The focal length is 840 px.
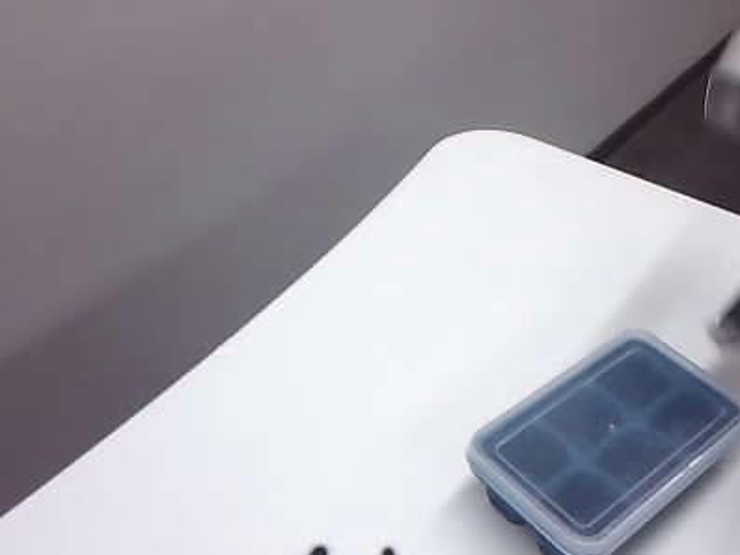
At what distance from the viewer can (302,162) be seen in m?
0.999

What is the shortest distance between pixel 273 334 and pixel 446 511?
0.135 meters

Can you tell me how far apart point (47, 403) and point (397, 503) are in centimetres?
57.0

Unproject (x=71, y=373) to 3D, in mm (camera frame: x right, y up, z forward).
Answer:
(-284, -91, 843)

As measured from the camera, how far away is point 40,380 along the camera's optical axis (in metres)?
0.816

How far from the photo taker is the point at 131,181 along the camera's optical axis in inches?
31.44

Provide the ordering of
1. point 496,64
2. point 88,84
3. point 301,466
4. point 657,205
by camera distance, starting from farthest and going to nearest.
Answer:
1. point 496,64
2. point 88,84
3. point 657,205
4. point 301,466

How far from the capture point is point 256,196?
95.6 centimetres

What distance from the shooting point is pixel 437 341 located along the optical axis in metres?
0.437

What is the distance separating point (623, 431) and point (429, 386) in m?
0.101

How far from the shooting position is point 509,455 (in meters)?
0.337

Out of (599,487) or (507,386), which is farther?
(507,386)

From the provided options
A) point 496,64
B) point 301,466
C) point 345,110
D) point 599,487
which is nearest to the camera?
point 599,487

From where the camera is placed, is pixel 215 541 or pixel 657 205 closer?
pixel 215 541

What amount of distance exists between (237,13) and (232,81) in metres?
0.067

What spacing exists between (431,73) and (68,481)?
886mm

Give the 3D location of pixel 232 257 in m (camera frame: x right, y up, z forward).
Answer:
(-0.155, 0.022, 0.968)

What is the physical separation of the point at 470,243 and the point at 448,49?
0.713 m

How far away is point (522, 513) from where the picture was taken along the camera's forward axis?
32.2 centimetres

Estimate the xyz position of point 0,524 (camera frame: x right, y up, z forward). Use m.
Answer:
(-0.145, -0.097, 0.354)

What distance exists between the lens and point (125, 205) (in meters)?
0.808

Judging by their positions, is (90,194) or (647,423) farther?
(90,194)

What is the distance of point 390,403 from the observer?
40.4 centimetres
